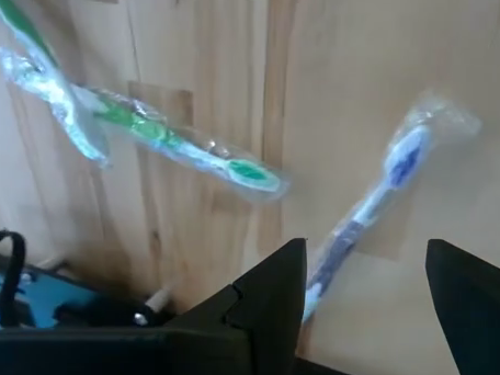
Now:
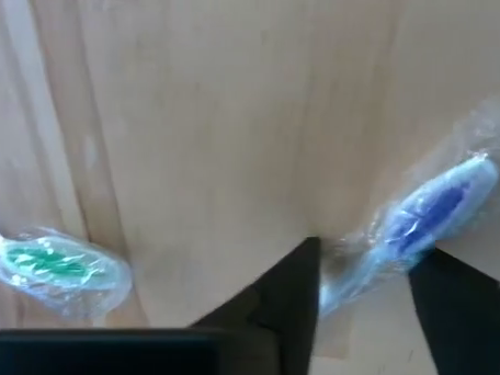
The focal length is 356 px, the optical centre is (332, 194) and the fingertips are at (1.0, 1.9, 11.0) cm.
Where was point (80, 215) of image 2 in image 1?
[261, 146]
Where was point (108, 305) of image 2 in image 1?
[265, 199]
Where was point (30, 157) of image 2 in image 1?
[244, 112]
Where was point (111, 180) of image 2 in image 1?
[282, 133]
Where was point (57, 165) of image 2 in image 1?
[256, 120]
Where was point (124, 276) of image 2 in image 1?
[279, 185]
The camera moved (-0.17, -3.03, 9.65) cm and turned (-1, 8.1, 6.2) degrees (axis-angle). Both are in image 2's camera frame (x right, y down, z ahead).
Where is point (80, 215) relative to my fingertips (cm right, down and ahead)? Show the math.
In image 1: (261, 146)
Lens distortion: small
With the camera's turn undone = (261, 146) rotated by (1, -8.1, -6.2) degrees = (201, 149)
Parallax in x = 201 - 80 = 121 px
Pixels from centre = 201 - 332 = -131 px
Depth = (focal length · move right - pixels from centre · move ahead) / parallax = (356 · (-0.17) - (-131) · 9.65) / 121 = (-60.52 - (-1264.15)) / 121 = 1203.63 / 121 = 9.9 cm
Right of the camera = (x - centre x) · depth / focal length = (80 - 332) · 9.9 / 356 = -7.0 cm
Down from the camera = (y - centre y) · depth / focal length = (215 - 194) · 9.9 / 356 = 0.6 cm
From the fingertips = (right, down, depth) - fingertips = (-7.0, 0.6, 9.9) - (1.0, 1.9, 11.0) = (-8.0, -1.3, -1.1) cm
Between the fingers? no
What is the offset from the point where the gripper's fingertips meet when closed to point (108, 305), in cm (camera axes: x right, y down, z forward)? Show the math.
In image 1: (265, 199)
Lens distortion: small
With the camera's turn undone = (265, 199) rotated by (1, -8.1, -6.2) degrees = (212, 203)
Parallax in x = 212 - 108 = 104 px
Pixels from centre = 212 - 332 = -120 px
Depth = (focal length · move right - pixels from centre · move ahead) / parallax = (356 · (-0.17) - (-120) · 9.65) / 104 = (-60.52 - (-1158)) / 104 = 1097.48 / 104 = 10.6 cm
Right of the camera = (x - centre x) · depth / focal length = (108 - 332) · 10.6 / 356 = -6.7 cm
Down from the camera = (y - centre y) · depth / focal length = (305 - 194) · 10.6 / 356 = 3.3 cm
From the fingertips = (right, down, depth) - fingertips = (-6.7, 3.3, 10.6) - (1.0, 1.9, 11.0) = (-7.7, 1.4, -0.4) cm
Between the fingers? no
